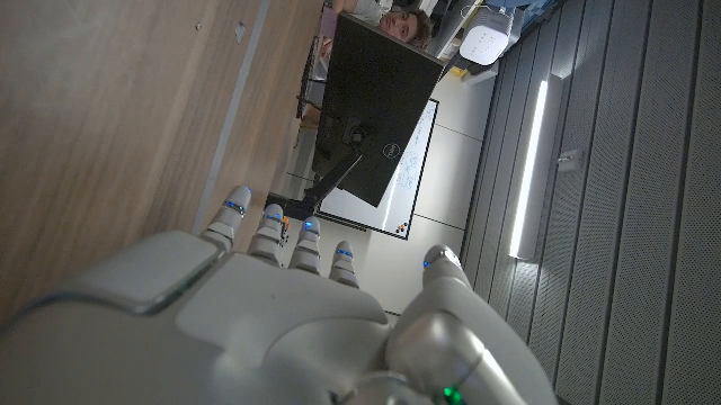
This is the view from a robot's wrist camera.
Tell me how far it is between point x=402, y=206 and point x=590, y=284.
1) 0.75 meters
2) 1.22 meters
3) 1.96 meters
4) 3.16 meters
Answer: 2
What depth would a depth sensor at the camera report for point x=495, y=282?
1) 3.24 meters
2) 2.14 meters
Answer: 2
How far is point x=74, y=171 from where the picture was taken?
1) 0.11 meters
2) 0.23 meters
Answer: 1
